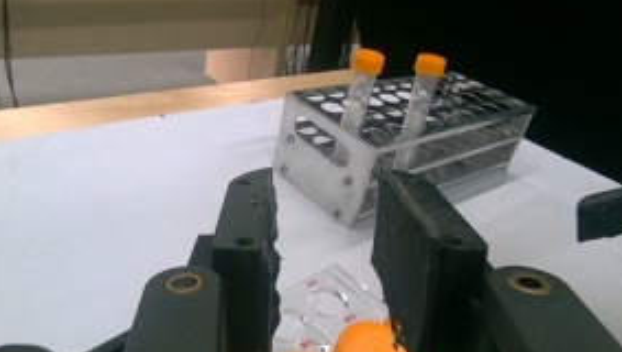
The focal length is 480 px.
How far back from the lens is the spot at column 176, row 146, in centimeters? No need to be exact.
44
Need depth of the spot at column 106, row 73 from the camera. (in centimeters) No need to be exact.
231
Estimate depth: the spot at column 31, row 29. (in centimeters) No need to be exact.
139
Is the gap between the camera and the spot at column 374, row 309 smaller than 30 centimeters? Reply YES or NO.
YES
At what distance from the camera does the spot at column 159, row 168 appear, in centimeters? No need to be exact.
40
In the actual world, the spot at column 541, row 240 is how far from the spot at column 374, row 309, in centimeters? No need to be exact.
27
